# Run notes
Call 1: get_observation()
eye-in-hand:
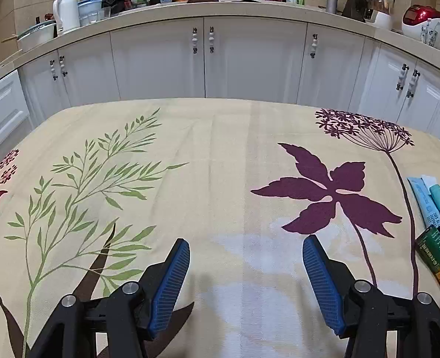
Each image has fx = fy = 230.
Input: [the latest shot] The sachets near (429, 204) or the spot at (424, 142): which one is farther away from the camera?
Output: spot at (424, 142)
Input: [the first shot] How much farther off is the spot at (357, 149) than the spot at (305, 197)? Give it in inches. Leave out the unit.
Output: 1.9
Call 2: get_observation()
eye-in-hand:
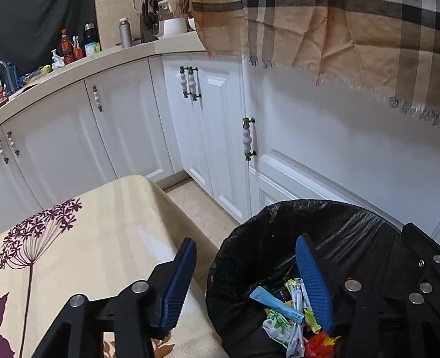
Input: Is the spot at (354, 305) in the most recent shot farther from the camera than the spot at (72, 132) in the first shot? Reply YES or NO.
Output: NO
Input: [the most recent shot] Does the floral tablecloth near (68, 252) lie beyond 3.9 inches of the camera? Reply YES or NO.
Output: YES
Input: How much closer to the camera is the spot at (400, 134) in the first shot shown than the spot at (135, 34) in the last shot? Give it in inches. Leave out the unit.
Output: 35.0
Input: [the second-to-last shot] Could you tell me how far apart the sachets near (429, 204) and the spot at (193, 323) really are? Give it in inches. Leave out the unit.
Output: 9.0
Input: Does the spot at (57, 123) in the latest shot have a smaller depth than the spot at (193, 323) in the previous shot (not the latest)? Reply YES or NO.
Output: NO
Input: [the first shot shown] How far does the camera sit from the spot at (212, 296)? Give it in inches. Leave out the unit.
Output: 4.9
